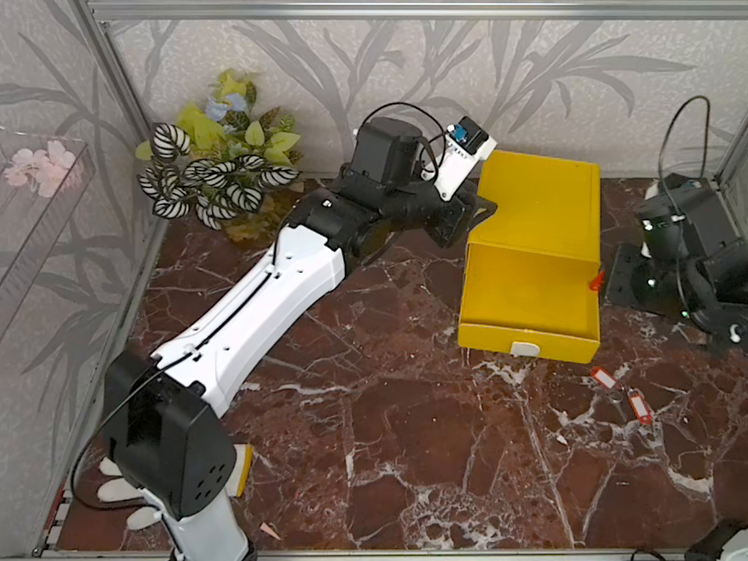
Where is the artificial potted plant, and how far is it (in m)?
(227, 165), 0.874 m
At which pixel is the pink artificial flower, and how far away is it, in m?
(46, 170), 0.782 m
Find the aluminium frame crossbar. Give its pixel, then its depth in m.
(104, 9), 0.952 m
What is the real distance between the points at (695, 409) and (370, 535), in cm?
52.9
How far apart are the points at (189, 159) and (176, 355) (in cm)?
53.1
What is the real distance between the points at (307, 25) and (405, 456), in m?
0.722
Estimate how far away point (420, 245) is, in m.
1.111
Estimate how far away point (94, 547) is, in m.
0.791
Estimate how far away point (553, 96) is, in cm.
113.0
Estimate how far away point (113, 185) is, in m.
1.079
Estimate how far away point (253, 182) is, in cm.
93.7
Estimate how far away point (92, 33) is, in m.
0.969
